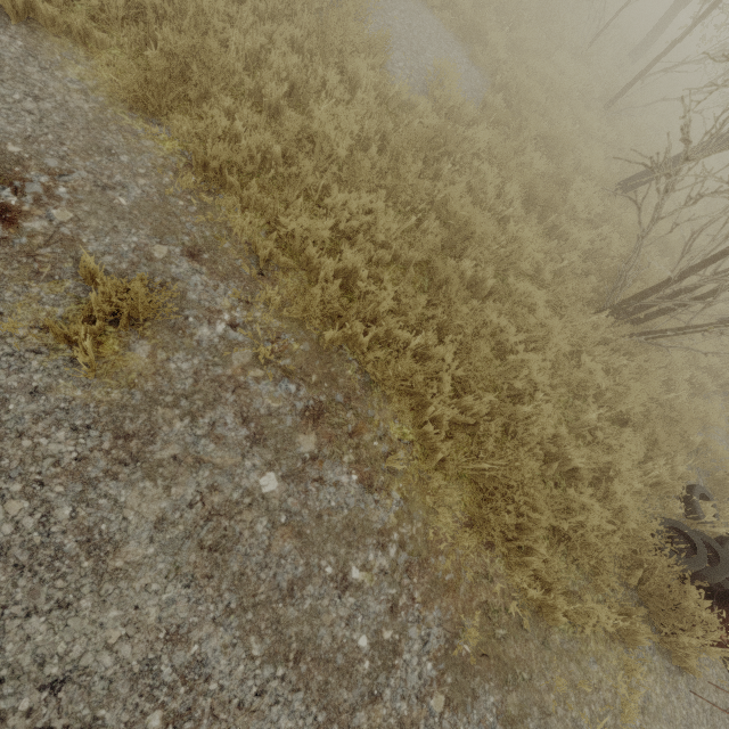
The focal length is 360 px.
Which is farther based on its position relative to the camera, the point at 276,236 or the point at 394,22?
the point at 394,22

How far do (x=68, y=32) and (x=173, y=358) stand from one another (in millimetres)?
3557

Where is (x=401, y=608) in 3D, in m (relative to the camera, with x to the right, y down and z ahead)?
(0.31, 2.07, 3.09)

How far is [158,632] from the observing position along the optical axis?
235cm

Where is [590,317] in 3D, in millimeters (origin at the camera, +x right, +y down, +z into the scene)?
(3581, -749, 5773)

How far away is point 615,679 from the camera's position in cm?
359

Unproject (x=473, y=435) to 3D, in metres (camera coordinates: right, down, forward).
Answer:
(1.23, 0.80, 4.11)

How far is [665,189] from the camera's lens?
4758 mm

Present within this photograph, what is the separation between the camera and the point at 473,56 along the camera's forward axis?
7.66 m

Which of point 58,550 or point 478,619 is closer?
point 58,550

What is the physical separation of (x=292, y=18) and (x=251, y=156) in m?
3.10

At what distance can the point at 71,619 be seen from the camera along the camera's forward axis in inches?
86.4

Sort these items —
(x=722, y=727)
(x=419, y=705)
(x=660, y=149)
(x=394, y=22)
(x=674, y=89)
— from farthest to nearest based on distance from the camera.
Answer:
(x=674, y=89)
(x=660, y=149)
(x=394, y=22)
(x=722, y=727)
(x=419, y=705)

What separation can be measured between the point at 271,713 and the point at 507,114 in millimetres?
8185

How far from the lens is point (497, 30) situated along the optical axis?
7957 mm

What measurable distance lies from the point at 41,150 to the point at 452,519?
193 inches

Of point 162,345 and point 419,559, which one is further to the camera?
point 419,559

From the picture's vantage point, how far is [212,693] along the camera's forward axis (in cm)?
236

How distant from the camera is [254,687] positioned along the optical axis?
8.09 ft

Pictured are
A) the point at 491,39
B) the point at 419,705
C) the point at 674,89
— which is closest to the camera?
the point at 419,705

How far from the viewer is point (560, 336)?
14.7 ft

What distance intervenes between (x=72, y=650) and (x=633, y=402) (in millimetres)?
6014

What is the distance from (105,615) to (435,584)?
8.26 feet
